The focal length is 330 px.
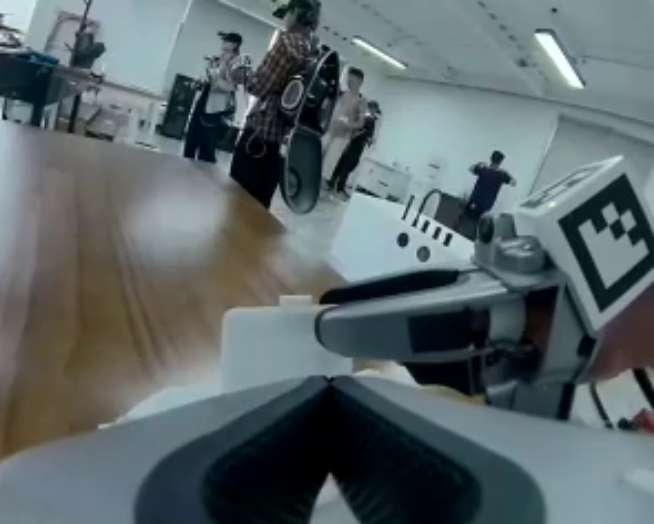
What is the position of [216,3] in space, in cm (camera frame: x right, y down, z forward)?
(-174.6, -399.2, 410.1)

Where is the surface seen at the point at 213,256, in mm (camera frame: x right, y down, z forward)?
(-152, -5, 439)

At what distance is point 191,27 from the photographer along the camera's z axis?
4165mm

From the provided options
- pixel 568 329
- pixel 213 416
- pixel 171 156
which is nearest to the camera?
pixel 213 416

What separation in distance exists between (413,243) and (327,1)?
3618 millimetres

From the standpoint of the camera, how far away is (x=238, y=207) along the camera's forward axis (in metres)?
0.66

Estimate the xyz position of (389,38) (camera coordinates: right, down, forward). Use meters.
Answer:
(0.931, -3.177, 4.108)

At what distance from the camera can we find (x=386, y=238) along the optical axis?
242.2cm

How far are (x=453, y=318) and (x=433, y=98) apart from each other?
206.63 inches

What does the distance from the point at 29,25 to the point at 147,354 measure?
20.960 ft

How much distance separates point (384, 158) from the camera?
5038 mm

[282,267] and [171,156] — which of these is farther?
[171,156]

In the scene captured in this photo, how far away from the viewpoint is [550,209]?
143 mm

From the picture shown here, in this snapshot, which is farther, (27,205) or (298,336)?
(27,205)

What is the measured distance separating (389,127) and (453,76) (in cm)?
126.6

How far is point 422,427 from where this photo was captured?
82 mm

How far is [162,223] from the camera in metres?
0.47

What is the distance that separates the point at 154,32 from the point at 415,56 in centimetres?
416.4

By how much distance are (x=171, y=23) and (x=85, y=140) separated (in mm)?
5247

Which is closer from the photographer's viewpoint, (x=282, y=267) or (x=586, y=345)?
(x=586, y=345)

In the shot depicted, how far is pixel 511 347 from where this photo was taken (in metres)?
0.17

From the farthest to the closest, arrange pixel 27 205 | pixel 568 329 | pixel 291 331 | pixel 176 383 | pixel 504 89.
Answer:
pixel 504 89 > pixel 27 205 > pixel 176 383 > pixel 291 331 > pixel 568 329

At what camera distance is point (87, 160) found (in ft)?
1.84
